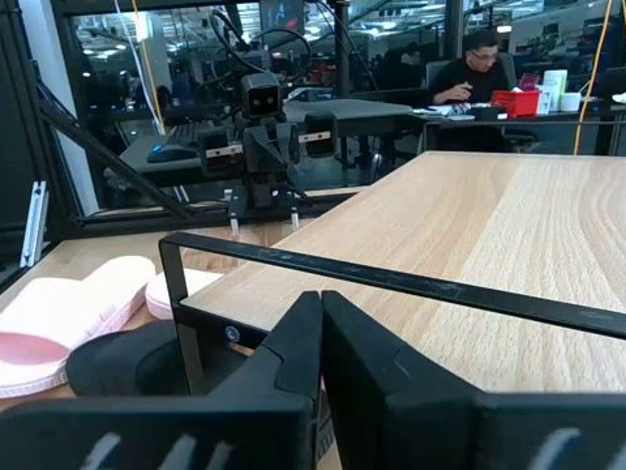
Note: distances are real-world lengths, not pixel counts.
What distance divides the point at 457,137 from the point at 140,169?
231.4cm

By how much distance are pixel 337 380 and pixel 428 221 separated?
22.2 cm

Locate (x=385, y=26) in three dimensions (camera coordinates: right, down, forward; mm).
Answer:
(645, -1873, 3851)

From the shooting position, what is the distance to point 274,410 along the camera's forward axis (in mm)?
34

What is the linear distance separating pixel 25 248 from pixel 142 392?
479 millimetres

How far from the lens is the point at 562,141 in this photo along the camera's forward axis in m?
3.17

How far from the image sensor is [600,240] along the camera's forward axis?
24.8cm

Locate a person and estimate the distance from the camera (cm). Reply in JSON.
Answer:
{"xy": [472, 71], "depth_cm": 317.8}

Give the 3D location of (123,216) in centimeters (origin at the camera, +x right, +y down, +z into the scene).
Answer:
(-35.7, -3.6, 77.3)

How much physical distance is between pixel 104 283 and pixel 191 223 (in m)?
0.28

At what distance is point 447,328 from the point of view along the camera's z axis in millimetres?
175

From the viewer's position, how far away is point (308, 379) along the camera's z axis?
63 mm

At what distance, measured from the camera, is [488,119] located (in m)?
2.39

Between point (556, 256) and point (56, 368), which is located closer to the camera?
point (556, 256)

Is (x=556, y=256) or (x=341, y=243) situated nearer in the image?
(x=556, y=256)

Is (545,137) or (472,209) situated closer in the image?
(472,209)

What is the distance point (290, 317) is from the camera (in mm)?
87

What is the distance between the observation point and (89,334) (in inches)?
15.02
